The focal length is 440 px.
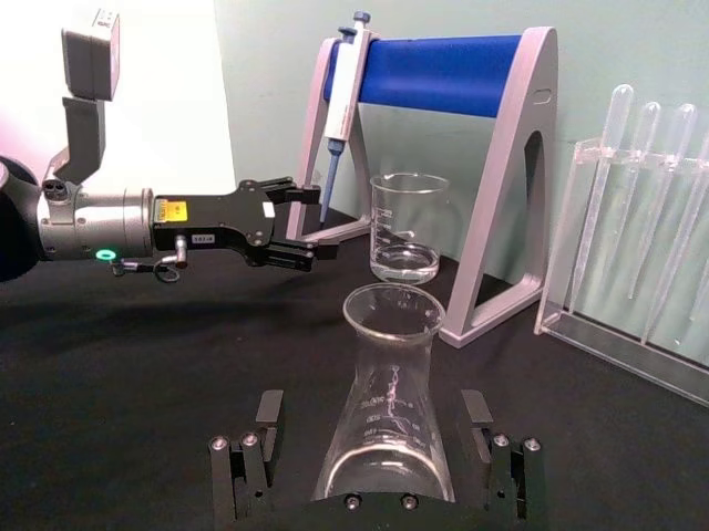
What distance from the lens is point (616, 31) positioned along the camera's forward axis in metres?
0.379

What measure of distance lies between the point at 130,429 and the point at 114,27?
0.270 meters

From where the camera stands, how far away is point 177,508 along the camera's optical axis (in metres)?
0.263

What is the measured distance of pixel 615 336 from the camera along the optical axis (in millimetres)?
416

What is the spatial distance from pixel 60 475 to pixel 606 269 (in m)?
0.493

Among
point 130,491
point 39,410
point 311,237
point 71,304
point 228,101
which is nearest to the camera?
point 130,491

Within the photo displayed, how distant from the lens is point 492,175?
0.375 m

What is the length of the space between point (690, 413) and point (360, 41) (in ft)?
1.512

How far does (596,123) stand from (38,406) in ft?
1.788

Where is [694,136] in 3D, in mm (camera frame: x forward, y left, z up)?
(317, -251, 95)

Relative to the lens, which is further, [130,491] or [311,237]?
[311,237]

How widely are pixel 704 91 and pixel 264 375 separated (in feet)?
1.397

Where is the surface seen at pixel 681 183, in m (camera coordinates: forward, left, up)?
(0.368, -0.281, 0.071)

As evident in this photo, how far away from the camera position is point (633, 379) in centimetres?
37.1

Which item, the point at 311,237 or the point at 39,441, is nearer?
the point at 39,441

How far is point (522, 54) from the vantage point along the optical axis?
0.351 metres

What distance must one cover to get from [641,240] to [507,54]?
0.661 feet

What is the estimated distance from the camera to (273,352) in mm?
403

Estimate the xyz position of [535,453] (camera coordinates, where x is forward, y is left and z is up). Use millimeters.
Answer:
(132, -56, -57)

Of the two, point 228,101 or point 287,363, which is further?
point 228,101

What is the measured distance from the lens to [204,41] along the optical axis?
3.147 ft

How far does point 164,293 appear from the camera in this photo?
503mm

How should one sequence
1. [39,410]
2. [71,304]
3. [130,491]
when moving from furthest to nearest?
[71,304] > [39,410] > [130,491]
